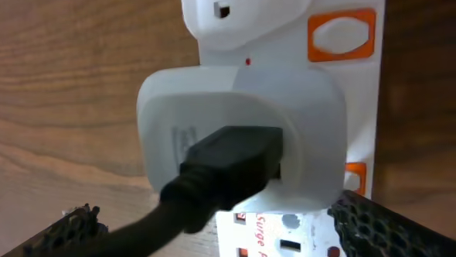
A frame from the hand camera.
Query: wrist camera vertical offset from the gripper's centerline to the white elongated power strip at column 329, row 41
Result: On the wrist cam picture, the white elongated power strip at column 329, row 41 is away from where the fingers aim, vertically, by 63 mm up.
Query: If I want the fingers aimed exactly at the white adapter at column 197, row 99, how do I shift them without going forward?
Result: To face the white adapter at column 197, row 99 head-on, the hand should translate 2 mm to the left and 48 mm up.
Query: How far does the arm still need to advance before the fingertips are even with the white elongated power strip at column 329, row 41?
Result: The forward offset of the white elongated power strip at column 329, row 41 from the gripper's fingertips along the gripper's axis is 17 mm.
Query: Is the white elongated power strip at column 329, row 41 sitting left or right of the fingertips?
Result: The white elongated power strip at column 329, row 41 is positioned to the gripper's right.
